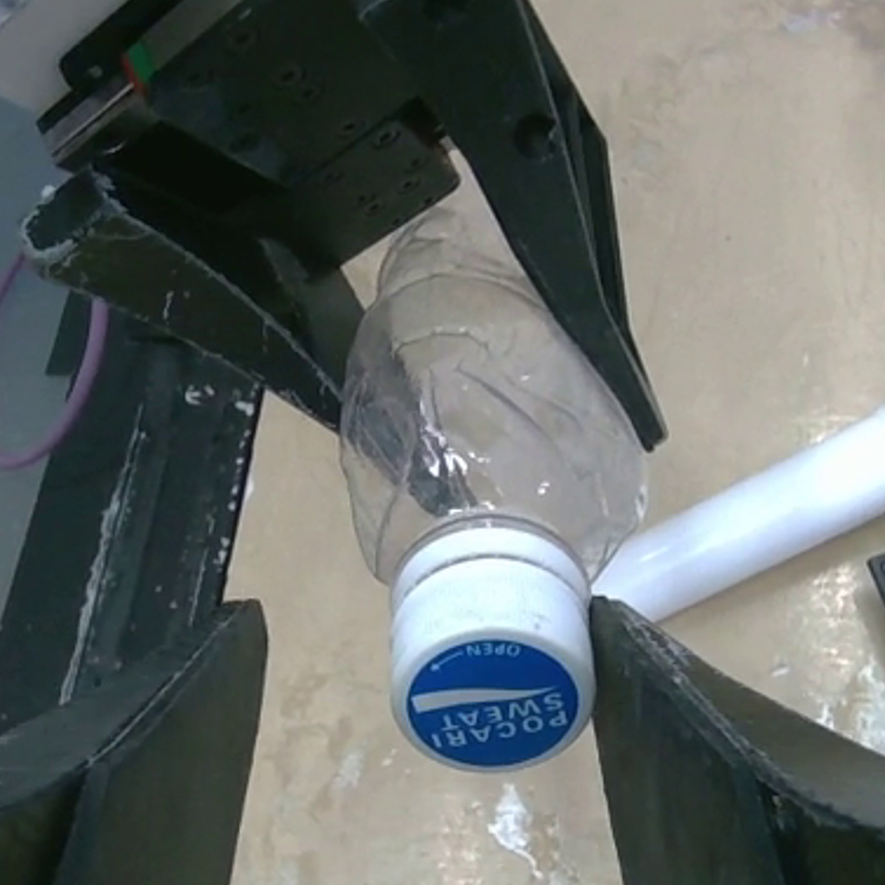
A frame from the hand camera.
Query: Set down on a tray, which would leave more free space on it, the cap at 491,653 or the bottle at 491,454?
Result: The cap.
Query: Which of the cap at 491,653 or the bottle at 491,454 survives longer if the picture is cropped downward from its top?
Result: The cap.
